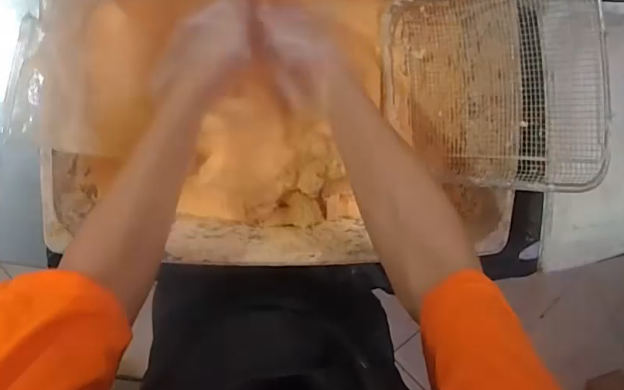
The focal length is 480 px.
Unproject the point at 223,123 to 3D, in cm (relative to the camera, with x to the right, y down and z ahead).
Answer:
(-10.2, -8.2, 53.7)

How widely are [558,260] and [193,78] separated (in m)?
0.525

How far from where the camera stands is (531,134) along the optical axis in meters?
0.510

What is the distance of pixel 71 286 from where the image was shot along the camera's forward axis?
32.0 cm

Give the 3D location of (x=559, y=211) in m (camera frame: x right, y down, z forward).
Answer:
(0.400, 0.044, 0.687)

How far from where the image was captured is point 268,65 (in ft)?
1.617

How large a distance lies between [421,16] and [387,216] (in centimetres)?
30.3

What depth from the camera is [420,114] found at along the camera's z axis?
2.019 feet

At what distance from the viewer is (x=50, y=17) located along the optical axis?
1.343 ft

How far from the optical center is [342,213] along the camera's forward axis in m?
0.602

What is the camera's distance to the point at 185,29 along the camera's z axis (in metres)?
0.442

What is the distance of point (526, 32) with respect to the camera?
1.607 ft

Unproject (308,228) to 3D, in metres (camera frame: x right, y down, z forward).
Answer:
(-0.004, 0.039, 0.560)

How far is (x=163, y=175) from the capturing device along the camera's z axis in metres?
0.398
